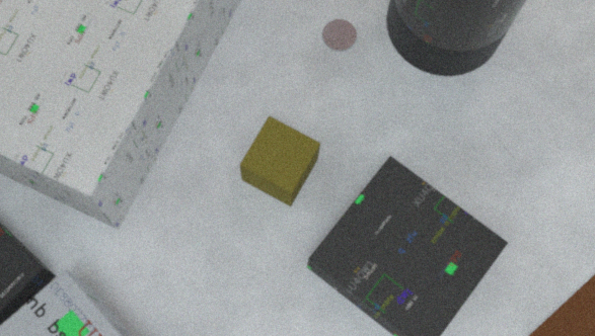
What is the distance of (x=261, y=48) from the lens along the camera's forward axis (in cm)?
54.9

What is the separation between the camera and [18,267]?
0.476m

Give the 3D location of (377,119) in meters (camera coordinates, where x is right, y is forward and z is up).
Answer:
(0.050, 0.538, 0.030)

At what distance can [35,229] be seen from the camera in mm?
513

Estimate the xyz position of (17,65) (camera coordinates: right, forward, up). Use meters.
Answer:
(-0.151, 0.453, 0.055)

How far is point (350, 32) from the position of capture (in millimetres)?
552

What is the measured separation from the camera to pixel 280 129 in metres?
0.498

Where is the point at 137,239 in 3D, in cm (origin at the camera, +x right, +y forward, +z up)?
(-9.7, 51.3, -4.3)

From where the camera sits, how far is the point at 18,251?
0.479 m

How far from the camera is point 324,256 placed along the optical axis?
48.0 centimetres

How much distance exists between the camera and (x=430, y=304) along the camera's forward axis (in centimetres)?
47.5

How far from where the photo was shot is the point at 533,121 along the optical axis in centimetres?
54.0
